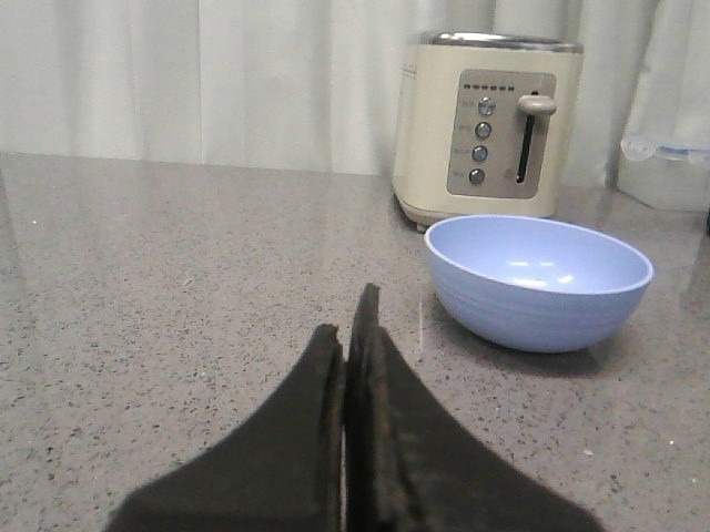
Estimate the distance between the camera and point [373, 428]. Measure in millimetres. No need to be exact. Write numbers in words.
eighty-two millimetres

Point [635, 191] is it farther from camera than point [686, 264]?
yes

Looking at this photo, what's the depth of point [280, 58], in millimetres? No need to be exact. Write numbers in words.
seven hundred sixteen millimetres

Quick one: depth of point [92, 430], in millimetres? No need to be exact. Write numbers in words.
two hundred forty-three millimetres

Between point [148, 380] and point [132, 433], which is at greater depth?
point [148, 380]

Let me check the distance from point [686, 264] to point [635, 191]. Measure in millimetres. No need to be exact. Write numbers in words.
two hundred thirty-nine millimetres

